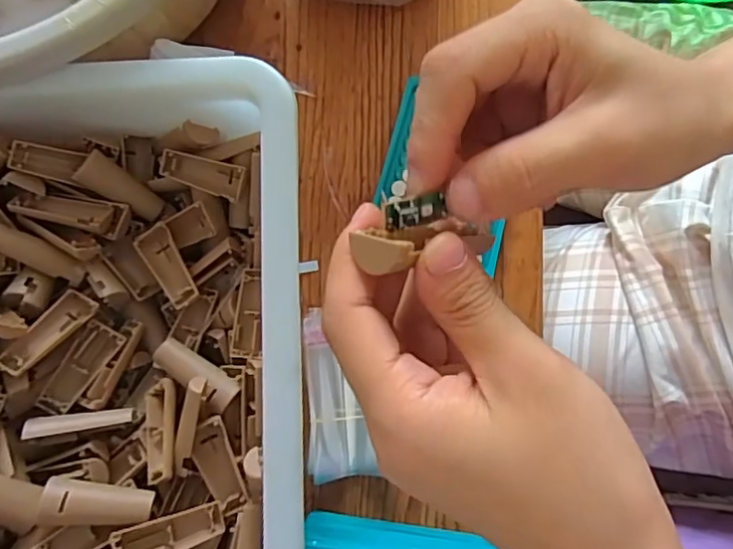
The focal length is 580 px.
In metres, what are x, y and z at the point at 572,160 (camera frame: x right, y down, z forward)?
(0.057, -0.032, 0.152)

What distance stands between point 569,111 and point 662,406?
0.309 m

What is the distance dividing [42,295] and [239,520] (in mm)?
161

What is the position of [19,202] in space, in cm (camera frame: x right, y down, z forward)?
(-18.9, -4.2, 33.3)

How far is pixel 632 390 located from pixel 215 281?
292 mm

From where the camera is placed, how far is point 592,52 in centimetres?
15.3

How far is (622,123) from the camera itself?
0.151m

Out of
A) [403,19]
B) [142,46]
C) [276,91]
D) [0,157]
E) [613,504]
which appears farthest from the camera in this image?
[403,19]

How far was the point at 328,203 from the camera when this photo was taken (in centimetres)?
41.8

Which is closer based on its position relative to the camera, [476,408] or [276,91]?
[476,408]

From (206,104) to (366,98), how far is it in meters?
0.136

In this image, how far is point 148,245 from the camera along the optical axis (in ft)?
1.155

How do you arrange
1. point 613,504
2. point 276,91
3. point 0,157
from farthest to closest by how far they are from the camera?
point 0,157 → point 276,91 → point 613,504

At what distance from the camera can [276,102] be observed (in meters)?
0.301

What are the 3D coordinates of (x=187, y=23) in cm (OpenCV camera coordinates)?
(-11.9, -17.1, 38.4)

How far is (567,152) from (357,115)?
285 millimetres

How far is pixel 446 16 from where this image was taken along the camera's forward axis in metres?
0.415

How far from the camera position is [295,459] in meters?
0.304

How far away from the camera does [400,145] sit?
1.339 ft

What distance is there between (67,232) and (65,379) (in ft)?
0.265

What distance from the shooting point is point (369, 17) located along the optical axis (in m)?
0.418

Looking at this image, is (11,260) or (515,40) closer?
(515,40)

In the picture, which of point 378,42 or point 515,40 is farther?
point 378,42
